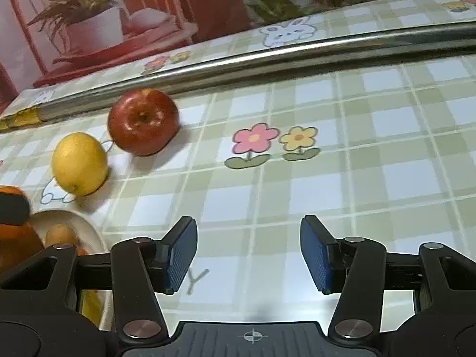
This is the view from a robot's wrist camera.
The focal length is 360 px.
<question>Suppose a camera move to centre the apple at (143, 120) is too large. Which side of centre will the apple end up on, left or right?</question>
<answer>right</answer>
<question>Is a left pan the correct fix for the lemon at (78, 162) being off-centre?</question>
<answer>yes</answer>
